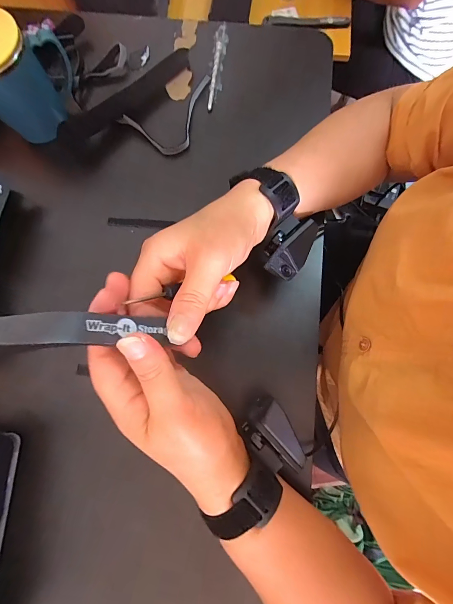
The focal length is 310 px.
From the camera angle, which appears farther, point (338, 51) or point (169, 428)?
point (338, 51)

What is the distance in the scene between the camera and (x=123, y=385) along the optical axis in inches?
8.14

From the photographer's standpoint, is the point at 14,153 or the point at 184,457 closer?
the point at 184,457

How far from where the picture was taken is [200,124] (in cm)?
40.3

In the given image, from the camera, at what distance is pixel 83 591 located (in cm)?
32.4

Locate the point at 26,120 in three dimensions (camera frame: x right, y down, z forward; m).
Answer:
(-0.231, -0.211, 0.364)

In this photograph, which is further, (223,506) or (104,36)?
(104,36)

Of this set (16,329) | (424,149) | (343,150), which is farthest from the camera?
(343,150)

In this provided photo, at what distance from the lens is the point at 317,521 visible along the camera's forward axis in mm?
263

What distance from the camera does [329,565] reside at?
0.780 ft

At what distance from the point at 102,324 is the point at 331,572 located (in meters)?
0.247

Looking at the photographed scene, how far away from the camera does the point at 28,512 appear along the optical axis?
0.335 m

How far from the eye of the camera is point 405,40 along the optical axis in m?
0.716

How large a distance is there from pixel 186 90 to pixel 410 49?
2.226 feet

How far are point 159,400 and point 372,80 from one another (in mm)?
979

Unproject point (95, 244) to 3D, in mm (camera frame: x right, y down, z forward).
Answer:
(-154, -68, 371)

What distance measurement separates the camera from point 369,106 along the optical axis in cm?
31.4

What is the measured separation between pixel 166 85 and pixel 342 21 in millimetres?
573

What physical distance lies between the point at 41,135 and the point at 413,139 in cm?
41.5

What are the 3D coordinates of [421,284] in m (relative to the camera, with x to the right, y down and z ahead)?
(0.147, -0.013, 0.229)

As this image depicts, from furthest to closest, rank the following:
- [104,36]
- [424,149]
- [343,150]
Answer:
[104,36] → [343,150] → [424,149]

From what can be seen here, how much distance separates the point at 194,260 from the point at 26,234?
0.285m

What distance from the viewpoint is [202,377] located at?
552 millimetres
